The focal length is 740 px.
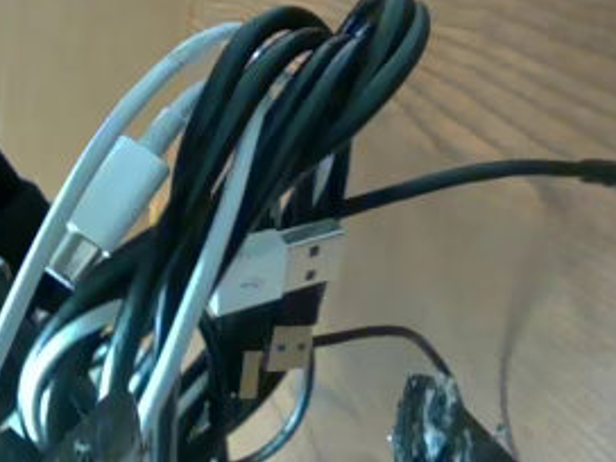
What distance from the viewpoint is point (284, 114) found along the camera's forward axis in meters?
0.136

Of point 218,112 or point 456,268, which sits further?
point 456,268

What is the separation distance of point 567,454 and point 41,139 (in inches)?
30.05

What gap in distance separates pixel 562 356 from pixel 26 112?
29.54 inches

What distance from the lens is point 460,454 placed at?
0.239 feet

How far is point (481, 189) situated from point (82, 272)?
0.280 m

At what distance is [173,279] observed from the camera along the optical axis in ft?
0.436

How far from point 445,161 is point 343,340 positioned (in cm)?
15.8

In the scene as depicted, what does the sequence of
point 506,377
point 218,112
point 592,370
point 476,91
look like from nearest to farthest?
point 218,112 < point 592,370 < point 506,377 < point 476,91

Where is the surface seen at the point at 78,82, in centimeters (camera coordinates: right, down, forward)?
(-29.1, -18.7, 89.8)

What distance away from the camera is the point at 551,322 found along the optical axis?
1.110 ft

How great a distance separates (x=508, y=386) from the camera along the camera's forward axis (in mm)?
362

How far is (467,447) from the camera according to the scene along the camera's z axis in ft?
0.244

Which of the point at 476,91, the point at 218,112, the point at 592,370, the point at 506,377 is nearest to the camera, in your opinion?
the point at 218,112

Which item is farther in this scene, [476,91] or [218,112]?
[476,91]

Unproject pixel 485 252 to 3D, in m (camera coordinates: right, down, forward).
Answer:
(0.089, 0.010, 0.380)

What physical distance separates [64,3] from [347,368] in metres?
0.602

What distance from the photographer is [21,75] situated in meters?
0.869

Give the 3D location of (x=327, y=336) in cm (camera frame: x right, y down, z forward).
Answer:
(1.2, 7.4, 52.9)

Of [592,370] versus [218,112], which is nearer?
[218,112]

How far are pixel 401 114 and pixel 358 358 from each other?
0.162 metres

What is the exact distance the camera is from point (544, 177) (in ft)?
1.131

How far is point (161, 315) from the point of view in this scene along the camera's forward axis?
0.133m
